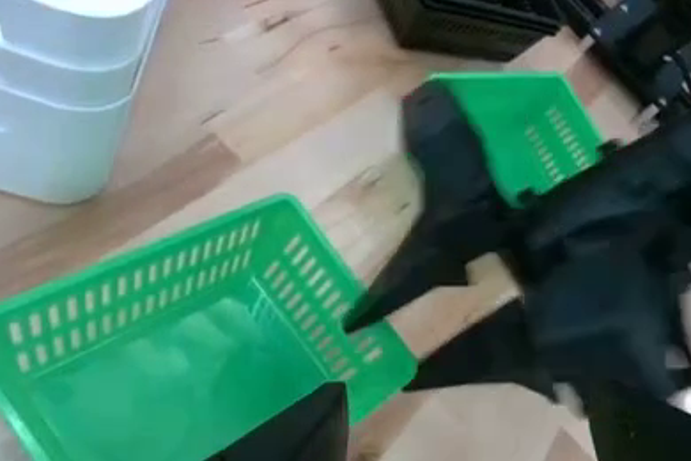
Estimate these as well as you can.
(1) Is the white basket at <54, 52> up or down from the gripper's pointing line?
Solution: up
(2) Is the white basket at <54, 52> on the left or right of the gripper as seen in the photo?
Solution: left
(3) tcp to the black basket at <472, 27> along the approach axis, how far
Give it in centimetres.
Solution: 43.0 centimetres
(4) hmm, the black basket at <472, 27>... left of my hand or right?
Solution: right
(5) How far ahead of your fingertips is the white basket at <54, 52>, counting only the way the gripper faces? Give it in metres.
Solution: 0.120 metres
